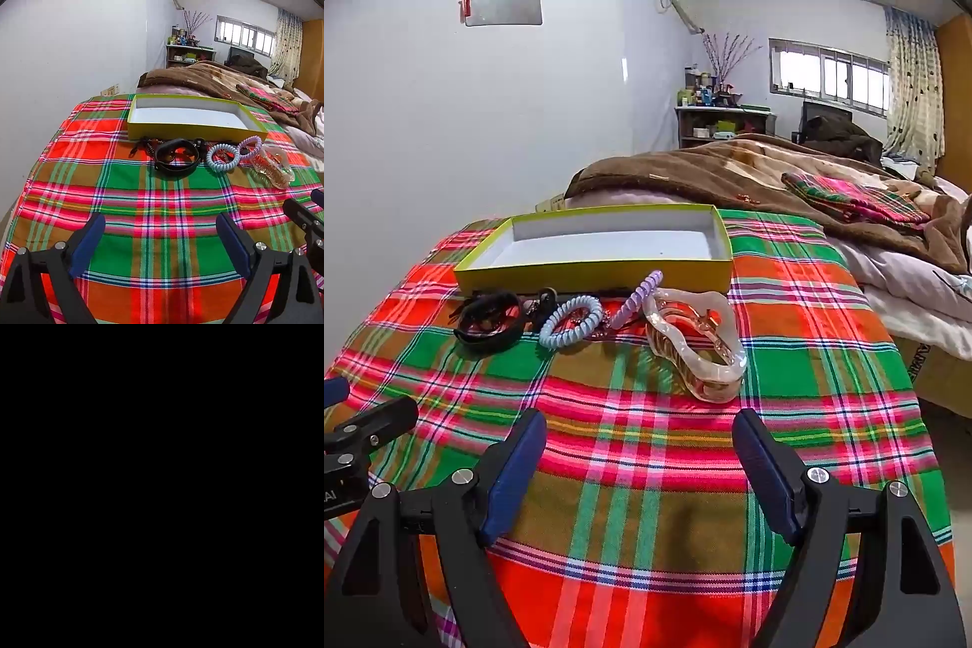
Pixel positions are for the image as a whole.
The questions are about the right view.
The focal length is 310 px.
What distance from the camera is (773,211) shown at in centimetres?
50.1

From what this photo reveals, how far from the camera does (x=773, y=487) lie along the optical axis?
0.074 meters

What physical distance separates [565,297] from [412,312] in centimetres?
19.7

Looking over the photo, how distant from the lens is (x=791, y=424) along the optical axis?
0.164 meters

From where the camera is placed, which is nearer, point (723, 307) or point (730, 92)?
point (723, 307)

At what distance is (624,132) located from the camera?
155.4 centimetres

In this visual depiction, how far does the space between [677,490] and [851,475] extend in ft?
0.332

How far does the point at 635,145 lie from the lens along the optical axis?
1688 millimetres

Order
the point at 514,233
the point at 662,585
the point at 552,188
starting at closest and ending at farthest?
1. the point at 662,585
2. the point at 514,233
3. the point at 552,188

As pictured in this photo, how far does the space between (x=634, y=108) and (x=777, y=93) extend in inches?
52.31

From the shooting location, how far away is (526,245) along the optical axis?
15.01 inches

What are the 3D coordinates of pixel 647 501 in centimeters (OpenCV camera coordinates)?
(0.0, 8.8, 13.5)

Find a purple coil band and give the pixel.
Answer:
(640, 297)

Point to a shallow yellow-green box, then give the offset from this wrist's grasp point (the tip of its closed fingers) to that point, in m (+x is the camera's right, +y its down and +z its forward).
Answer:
[590, 277], offset (-0.047, -0.082, 0.138)

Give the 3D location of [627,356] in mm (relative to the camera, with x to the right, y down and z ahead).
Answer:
(-15, 22, 216)

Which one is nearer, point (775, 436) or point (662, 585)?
point (662, 585)

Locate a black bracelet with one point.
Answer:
[490,317]

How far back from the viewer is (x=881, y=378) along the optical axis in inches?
6.97

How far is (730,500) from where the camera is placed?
0.131 m

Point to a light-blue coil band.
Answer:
(573, 322)

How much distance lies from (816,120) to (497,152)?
210.3cm
